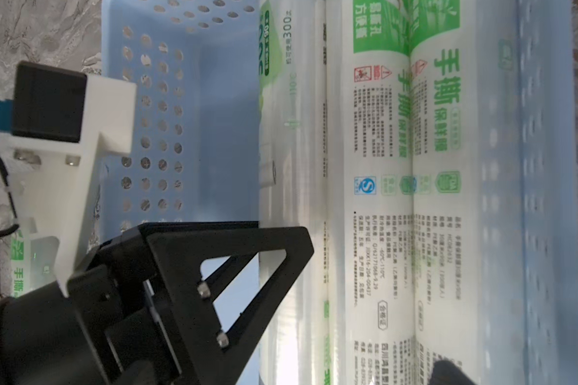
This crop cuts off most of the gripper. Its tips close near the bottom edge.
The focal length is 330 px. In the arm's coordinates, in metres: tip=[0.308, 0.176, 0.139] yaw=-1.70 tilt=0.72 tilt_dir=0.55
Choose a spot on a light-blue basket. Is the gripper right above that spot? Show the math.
Light-blue basket: at (178, 6)
Going straight down, the gripper lands at: (374, 313)
Offset right in the image ≈ -0.145 m
Offset up in the image ≈ 0.193 m
Image right, in the arm's axes = (cos(yaw), sin(yaw)) = (cos(-1.70), sin(-1.70)) = (-0.129, -0.992)
Image up, in the arm's axes = (-sin(yaw), cos(yaw)) = (0.992, -0.129)
Move = offset right × image right + offset up × image up = -0.145 × (-0.129, -0.992) + 0.193 × (0.992, -0.129) = (0.210, 0.119) m
Goal = tip + move = (0.308, 0.176) + (0.210, 0.119) = (0.518, 0.295) m
Length of the move = √(0.210² + 0.119²) = 0.241 m
Lined up (within 0.02 m)? 0.241 ≥ 0.02, so no
